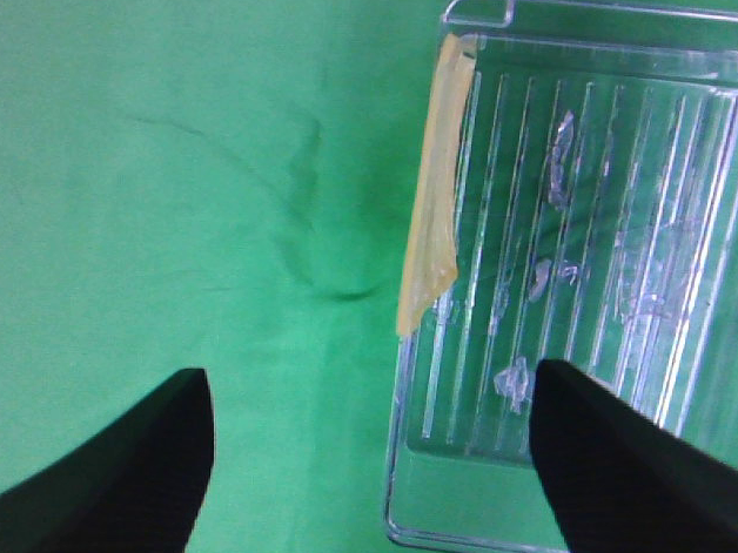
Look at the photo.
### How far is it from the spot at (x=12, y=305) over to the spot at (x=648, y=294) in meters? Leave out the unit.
0.281

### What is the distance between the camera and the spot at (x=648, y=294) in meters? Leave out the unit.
0.243

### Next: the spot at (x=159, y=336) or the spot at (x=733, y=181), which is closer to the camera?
spot at (x=733, y=181)

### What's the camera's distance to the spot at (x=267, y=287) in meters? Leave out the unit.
0.257

